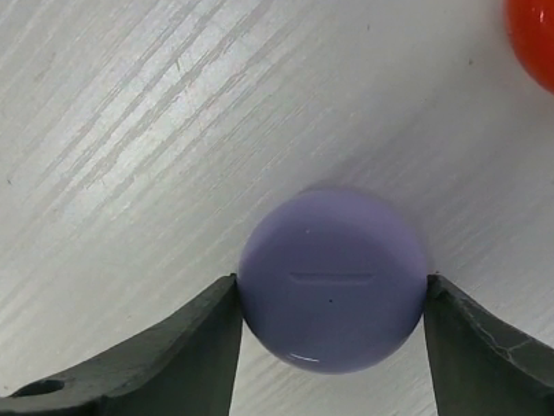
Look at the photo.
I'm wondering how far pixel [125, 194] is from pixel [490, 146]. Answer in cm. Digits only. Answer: 10
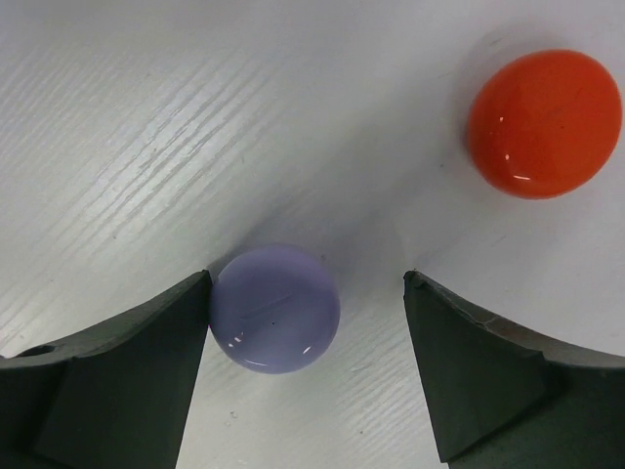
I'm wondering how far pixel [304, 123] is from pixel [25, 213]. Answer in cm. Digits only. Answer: 11
